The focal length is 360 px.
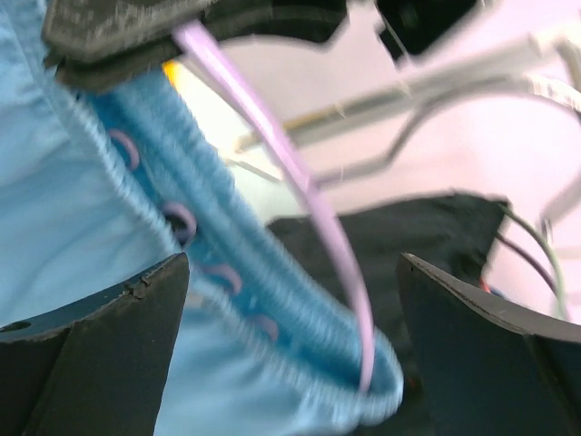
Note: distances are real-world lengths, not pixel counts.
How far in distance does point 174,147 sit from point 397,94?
44.0 centimetres

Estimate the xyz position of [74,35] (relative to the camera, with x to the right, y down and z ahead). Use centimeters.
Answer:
(-6.0, -5.0, 9.6)

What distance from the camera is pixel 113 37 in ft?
0.330

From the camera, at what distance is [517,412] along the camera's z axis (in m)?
0.071

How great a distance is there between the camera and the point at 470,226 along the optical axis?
0.489 m

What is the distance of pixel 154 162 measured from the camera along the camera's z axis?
16.1 centimetres

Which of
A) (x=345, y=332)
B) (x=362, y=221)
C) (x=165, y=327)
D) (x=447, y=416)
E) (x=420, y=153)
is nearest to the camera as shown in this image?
(x=447, y=416)

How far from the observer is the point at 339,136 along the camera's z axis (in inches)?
35.66

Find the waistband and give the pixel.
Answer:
(182, 244)

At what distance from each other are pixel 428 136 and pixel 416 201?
25.9cm

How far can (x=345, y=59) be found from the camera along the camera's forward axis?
687mm

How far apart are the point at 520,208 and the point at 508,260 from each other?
0.354 feet

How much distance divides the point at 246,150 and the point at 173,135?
531 millimetres

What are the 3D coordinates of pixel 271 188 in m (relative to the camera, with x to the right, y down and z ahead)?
(-0.052, -0.073, 0.821)

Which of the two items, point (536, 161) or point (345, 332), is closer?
point (345, 332)

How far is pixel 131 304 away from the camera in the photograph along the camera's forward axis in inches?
3.84

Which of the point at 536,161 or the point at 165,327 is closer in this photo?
the point at 165,327

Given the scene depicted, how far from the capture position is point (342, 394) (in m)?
0.196
